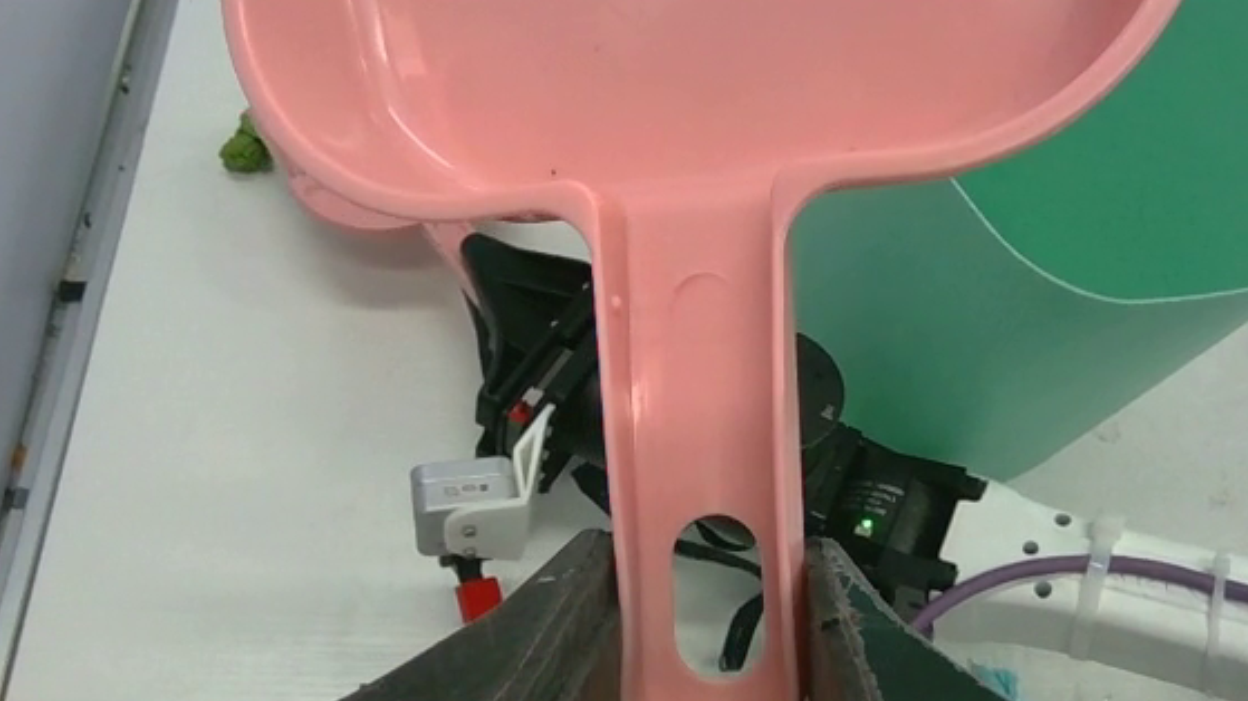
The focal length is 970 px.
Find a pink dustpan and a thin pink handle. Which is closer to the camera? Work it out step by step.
Pink dustpan: at (630, 63), depth: about 15.9 cm
Thin pink handle: at (690, 253), depth: about 13.1 cm
Depths: 13.1 < 15.9
Closer: thin pink handle
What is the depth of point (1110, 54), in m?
0.119
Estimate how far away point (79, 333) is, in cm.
52.4
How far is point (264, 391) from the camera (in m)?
0.520
